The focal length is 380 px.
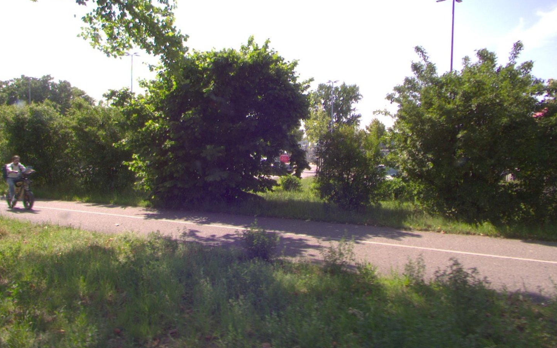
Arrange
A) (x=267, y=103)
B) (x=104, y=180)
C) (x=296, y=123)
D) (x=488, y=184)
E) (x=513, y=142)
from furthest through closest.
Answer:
(x=104, y=180) > (x=296, y=123) > (x=267, y=103) > (x=488, y=184) > (x=513, y=142)

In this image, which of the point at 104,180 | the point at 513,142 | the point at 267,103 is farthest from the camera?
the point at 104,180

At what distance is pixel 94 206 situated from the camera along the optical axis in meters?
12.2

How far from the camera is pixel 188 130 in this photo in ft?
38.7

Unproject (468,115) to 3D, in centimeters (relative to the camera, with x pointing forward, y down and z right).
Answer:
(905, -131, 439)

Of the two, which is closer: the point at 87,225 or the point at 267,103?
the point at 87,225

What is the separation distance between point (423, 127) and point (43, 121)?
52.4 feet

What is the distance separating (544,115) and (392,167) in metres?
3.63

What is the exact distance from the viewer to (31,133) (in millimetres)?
15918

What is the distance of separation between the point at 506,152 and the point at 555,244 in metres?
1.97

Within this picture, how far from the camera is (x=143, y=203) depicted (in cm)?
1234

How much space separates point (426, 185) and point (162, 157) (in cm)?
736

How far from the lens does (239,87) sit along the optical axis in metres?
11.3

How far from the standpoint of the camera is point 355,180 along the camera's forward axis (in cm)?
1050

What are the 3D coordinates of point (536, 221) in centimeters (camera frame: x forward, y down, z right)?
(864, 99, 557)

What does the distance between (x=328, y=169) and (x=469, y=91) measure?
378 cm

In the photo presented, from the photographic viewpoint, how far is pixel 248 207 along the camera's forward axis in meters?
10.8

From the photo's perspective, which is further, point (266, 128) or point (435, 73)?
point (266, 128)

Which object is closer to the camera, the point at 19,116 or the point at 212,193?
the point at 212,193

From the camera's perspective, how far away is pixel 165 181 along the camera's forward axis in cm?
1192

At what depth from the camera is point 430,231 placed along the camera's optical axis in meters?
8.26

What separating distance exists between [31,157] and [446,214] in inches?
673

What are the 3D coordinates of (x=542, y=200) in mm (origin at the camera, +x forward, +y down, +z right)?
(8583, 545, 5693)
